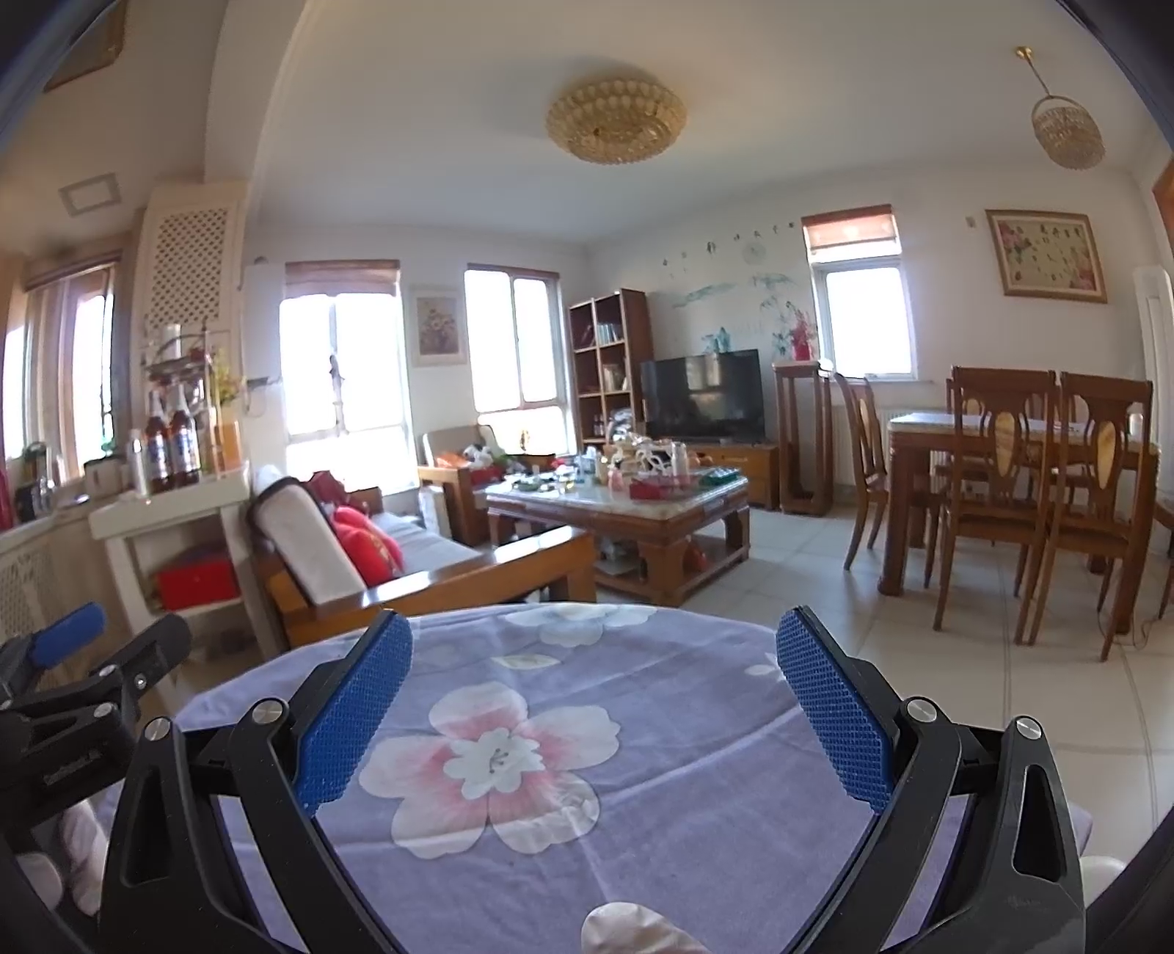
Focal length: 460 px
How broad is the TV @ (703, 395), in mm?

around 716 mm

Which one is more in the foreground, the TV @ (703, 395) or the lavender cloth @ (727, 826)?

the lavender cloth

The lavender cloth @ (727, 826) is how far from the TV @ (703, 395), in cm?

around 377.8 cm

